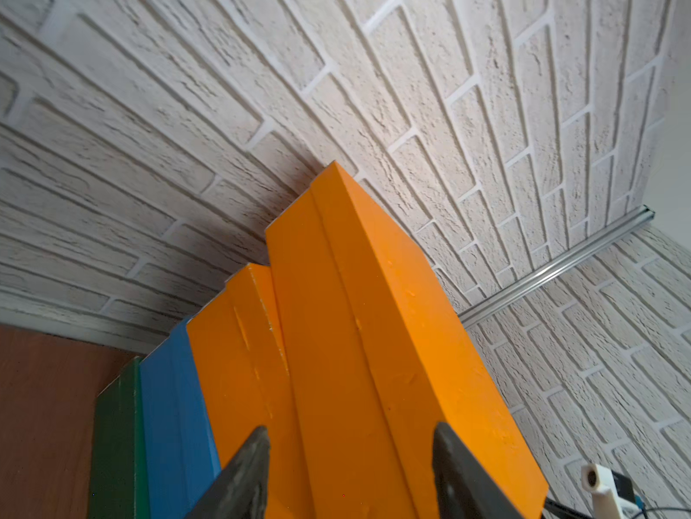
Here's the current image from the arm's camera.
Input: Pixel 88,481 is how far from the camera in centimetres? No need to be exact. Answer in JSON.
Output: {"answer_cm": 38}
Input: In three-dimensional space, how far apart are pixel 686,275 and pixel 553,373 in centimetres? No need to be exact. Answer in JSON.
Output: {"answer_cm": 34}
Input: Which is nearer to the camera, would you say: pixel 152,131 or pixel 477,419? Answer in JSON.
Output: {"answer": "pixel 477,419"}
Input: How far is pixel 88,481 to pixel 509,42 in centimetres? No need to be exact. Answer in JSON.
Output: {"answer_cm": 75}
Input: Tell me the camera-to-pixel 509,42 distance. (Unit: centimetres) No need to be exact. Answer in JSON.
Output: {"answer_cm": 35}
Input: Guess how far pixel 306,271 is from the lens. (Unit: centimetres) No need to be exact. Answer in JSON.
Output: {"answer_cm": 29}
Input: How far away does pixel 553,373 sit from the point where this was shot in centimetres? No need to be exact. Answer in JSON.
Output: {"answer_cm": 69}
